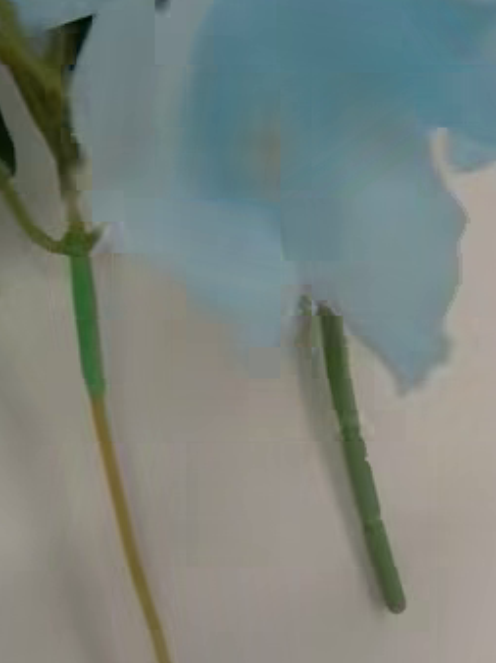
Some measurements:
> How far off is the point at <377, 605> from whoever took this picture? A rough figure will do.
9 inches
> i need the depth for the point at <6, 295>
A rough figure will do.
6 inches
> Could you check which is nearer to the camera, the point at <8, 259> or the point at <487, 287>?
the point at <8, 259>
> Which of these two is further from the camera: the point at <302, 558>, the point at <161, 273>?
the point at <302, 558>
> How far does the camera sit from the point at <481, 359>? A rough figure will do.
9 inches
> How far apart are the point at <6, 295> and the point at <487, 287> in real space, point to point? A rough figure will do.
5 inches
